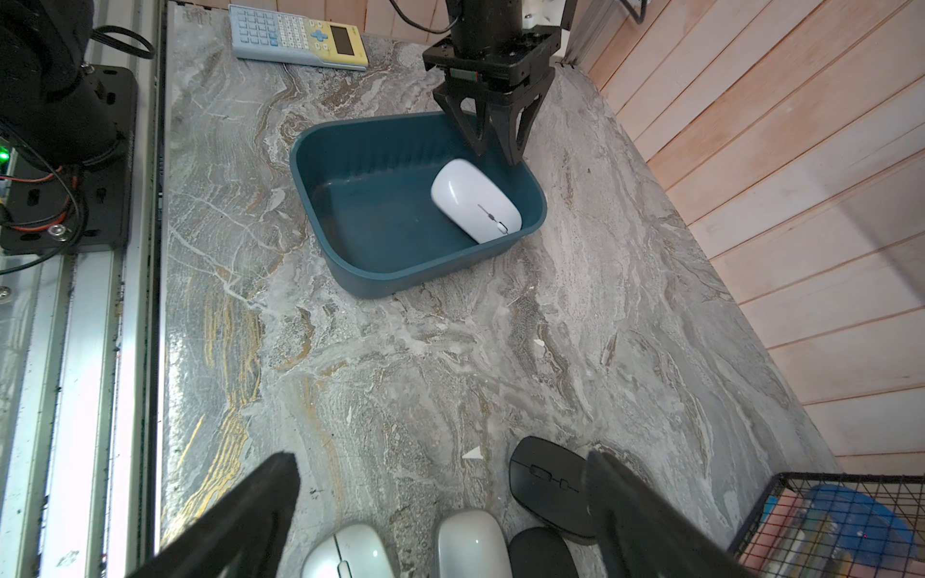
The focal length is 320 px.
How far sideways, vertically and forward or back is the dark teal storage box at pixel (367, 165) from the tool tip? left: 8.8 cm; up: 3.7 cm; forward: 31.5 cm
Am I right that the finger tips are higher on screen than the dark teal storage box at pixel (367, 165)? no
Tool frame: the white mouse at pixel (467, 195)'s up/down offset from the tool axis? up: 0.8 cm
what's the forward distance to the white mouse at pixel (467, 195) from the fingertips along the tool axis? around 30.6 cm
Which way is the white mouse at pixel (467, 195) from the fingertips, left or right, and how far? right: 2.3 cm
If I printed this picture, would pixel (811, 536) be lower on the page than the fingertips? yes
